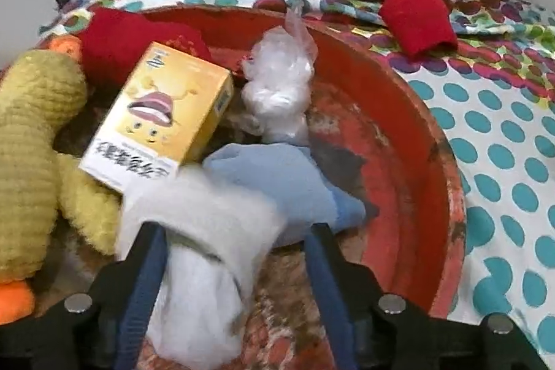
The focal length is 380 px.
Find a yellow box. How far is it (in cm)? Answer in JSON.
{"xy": [174, 97], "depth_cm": 19.9}
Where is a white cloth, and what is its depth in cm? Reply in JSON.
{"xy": [198, 330], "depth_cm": 11.4}
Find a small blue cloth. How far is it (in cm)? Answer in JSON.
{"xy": [283, 172], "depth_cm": 18.1}
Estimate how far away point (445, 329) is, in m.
0.07
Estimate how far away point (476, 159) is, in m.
0.23
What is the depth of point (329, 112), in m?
0.26
